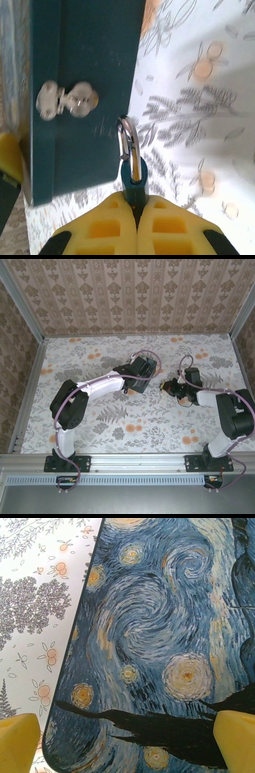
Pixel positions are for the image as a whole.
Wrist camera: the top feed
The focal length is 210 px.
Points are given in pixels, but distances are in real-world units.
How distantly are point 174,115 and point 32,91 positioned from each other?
0.283 ft

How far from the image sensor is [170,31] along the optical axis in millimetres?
128

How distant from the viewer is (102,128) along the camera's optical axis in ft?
0.527

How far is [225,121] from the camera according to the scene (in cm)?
10.4

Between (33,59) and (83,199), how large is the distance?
0.638 ft

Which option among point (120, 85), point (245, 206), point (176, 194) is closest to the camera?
point (245, 206)

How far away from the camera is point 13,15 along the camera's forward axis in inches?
5.49

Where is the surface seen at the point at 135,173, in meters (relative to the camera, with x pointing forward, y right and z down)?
(0.081, 0.003, 0.018)

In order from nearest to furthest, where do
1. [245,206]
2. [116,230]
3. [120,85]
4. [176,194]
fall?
1. [116,230]
2. [245,206]
3. [176,194]
4. [120,85]

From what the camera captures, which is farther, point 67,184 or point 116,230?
point 67,184

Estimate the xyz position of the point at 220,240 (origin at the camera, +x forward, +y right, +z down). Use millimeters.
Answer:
(56, 26, 32)

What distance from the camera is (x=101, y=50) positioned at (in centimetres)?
13.7

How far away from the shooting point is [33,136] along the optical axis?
130 mm

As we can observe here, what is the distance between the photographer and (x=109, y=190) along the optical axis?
0.206 metres

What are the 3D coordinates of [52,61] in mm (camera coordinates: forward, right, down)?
(121, -43, -38)

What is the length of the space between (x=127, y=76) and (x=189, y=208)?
0.331 feet

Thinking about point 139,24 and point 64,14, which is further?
point 139,24

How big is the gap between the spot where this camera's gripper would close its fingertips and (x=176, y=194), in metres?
0.051

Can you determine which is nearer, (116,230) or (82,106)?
(116,230)

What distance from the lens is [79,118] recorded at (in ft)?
0.477

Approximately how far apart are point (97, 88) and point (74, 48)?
0.100 feet

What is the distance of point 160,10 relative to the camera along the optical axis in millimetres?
133

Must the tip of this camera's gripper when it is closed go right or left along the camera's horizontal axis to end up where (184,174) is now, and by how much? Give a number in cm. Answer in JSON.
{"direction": "right", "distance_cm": 3.1}

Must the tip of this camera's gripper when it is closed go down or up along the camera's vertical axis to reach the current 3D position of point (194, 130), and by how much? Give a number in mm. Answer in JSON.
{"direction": "up", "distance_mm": 34}

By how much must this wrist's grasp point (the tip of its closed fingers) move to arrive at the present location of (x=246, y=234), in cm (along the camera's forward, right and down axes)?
(0.6, 5.4, 1.8)

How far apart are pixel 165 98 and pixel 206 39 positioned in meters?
0.043
